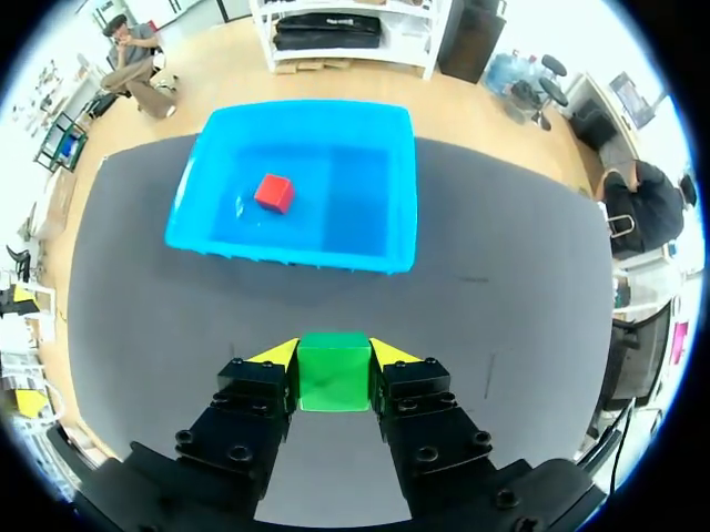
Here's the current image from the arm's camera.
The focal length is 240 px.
Question: Which is the more faraway one, the red cube at x=273, y=192 or the surface at x=277, y=391? Return JSON.
Answer: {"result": "red cube at x=273, y=192"}

Question: For this image, determine the depth of the green cube at x=334, y=372. I need it in millimetres. Return JSON.
Answer: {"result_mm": 97}

Question: If I'm looking through this camera, how far away is the surface at x=499, y=113? I need it in millimetres. Return JSON.
Answer: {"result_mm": 1138}

